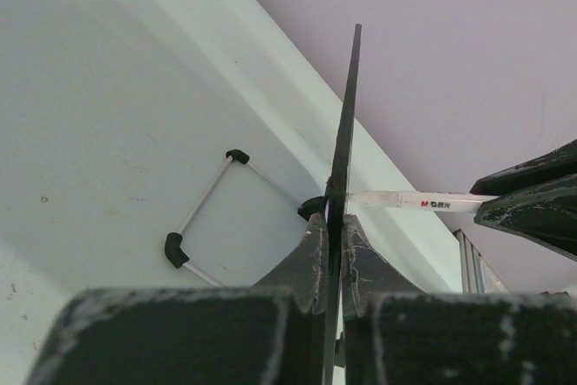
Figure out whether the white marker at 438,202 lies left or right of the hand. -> right
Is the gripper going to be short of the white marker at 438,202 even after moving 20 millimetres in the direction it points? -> Yep
